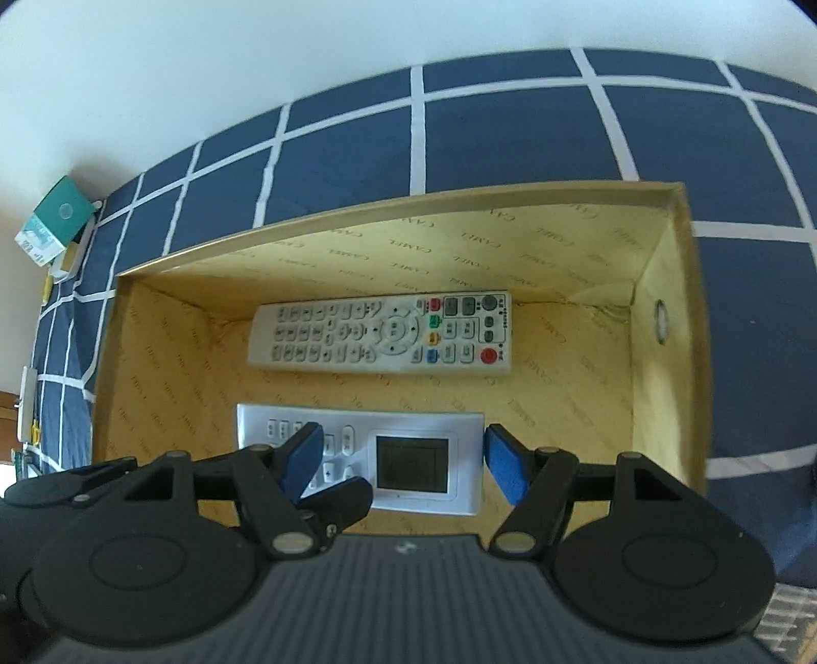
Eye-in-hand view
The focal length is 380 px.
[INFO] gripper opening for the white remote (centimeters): 5
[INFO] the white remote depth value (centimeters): 22
